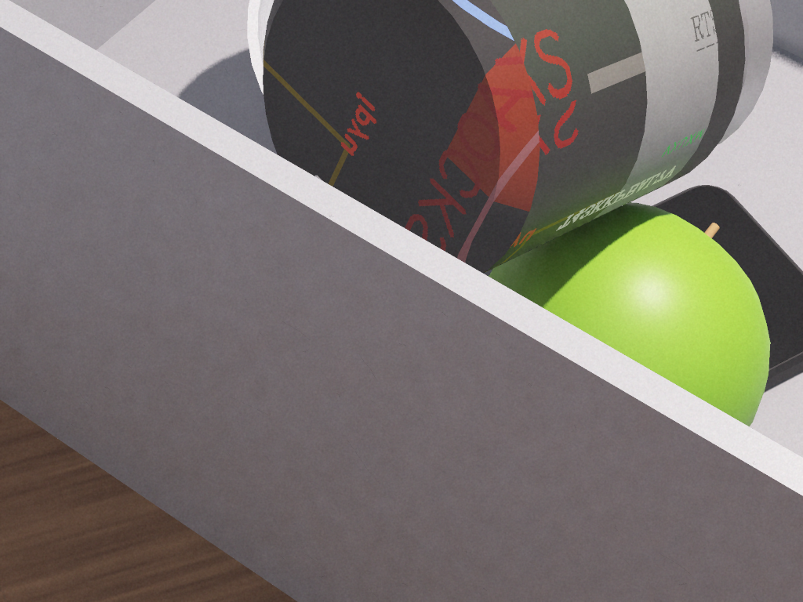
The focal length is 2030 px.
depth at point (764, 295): 59 cm
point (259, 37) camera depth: 58 cm
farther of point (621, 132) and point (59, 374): point (59, 374)
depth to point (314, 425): 46 cm
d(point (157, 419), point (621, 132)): 14 cm
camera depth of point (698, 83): 48 cm
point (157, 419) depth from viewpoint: 52 cm
